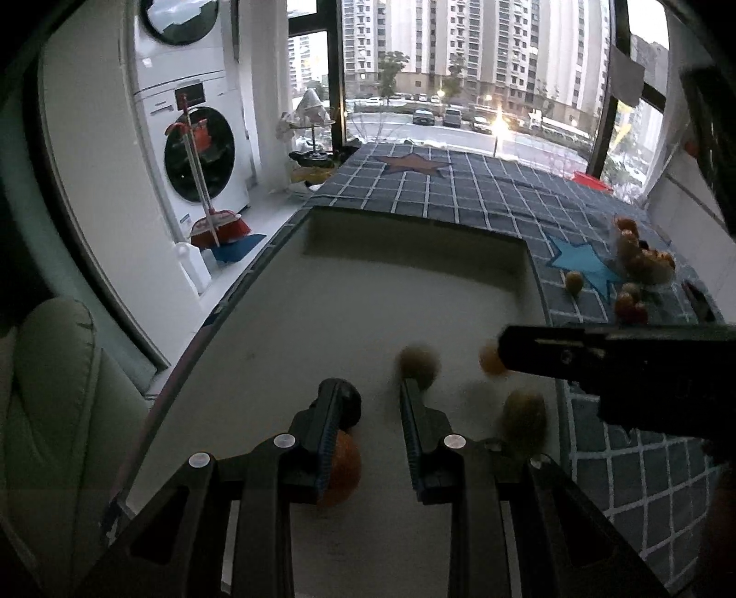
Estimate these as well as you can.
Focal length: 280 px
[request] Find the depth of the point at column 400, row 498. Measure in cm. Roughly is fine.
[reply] 12 cm
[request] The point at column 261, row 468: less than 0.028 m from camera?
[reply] No
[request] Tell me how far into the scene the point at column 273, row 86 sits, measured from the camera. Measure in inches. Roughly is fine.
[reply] 46 in
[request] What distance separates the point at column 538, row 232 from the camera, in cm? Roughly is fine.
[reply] 31 cm
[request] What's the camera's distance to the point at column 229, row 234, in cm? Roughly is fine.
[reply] 109 cm
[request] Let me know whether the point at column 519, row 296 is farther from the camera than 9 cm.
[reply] Yes
